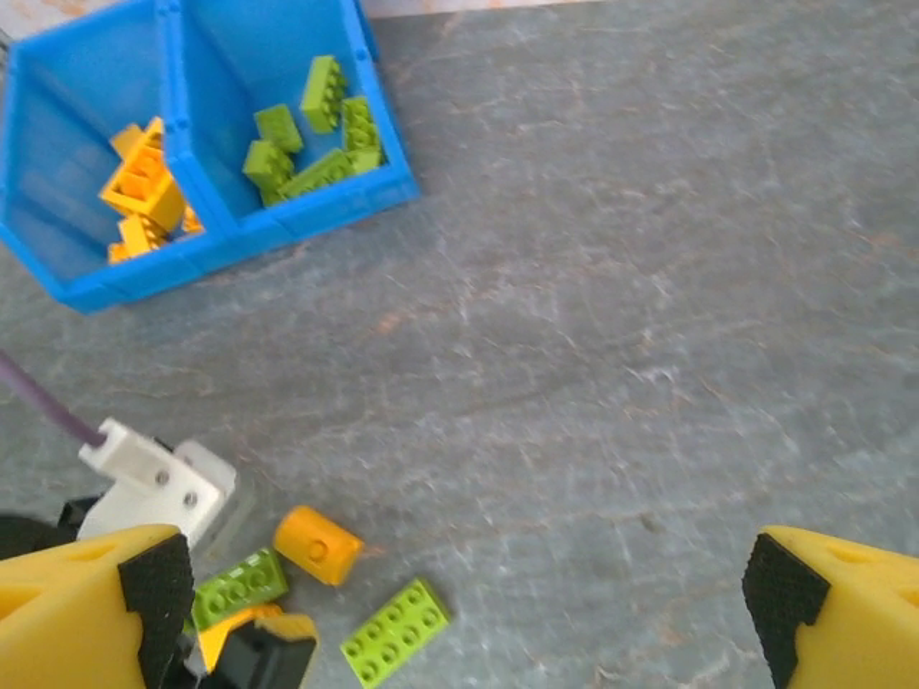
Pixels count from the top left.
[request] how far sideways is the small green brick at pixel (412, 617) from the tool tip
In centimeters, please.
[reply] 3.3 cm left
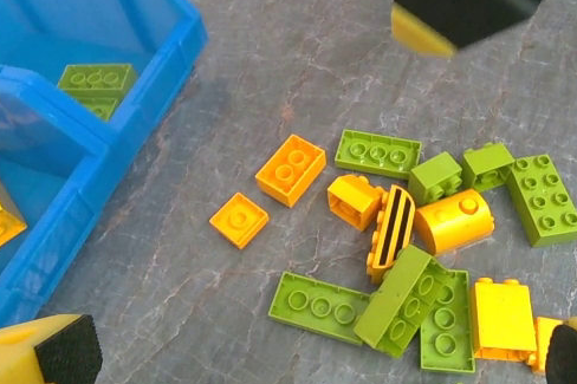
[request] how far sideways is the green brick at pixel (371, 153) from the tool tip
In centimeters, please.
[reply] 3.8 cm right
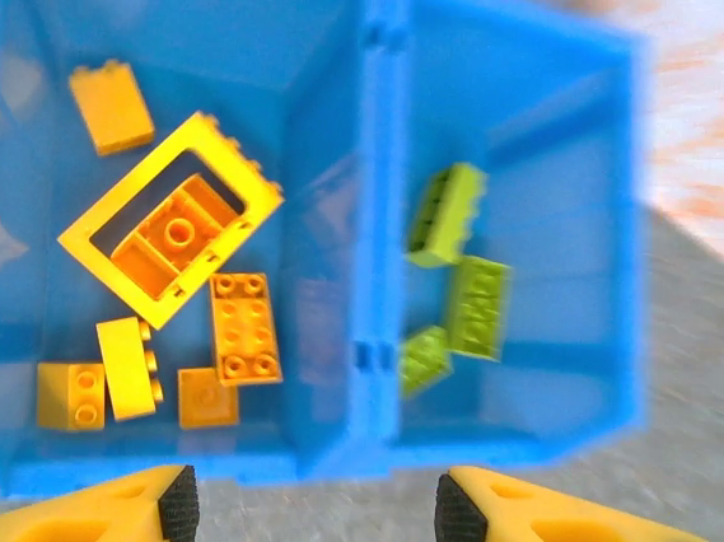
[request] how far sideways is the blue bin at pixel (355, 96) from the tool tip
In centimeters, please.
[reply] 1.5 cm right
